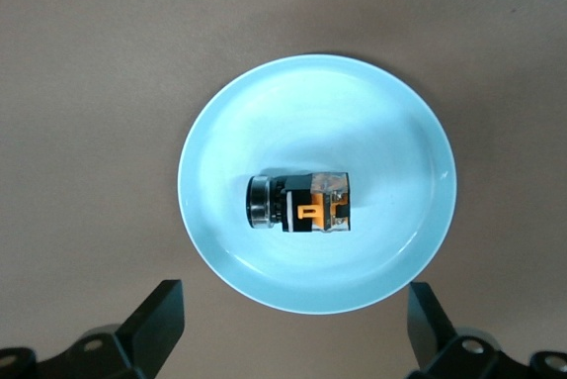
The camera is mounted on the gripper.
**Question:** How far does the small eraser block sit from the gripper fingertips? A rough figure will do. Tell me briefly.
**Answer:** I can't find the small eraser block in this picture.

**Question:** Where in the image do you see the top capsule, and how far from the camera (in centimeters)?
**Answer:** I'd need a view that shows the top capsule, and this one doesn't.

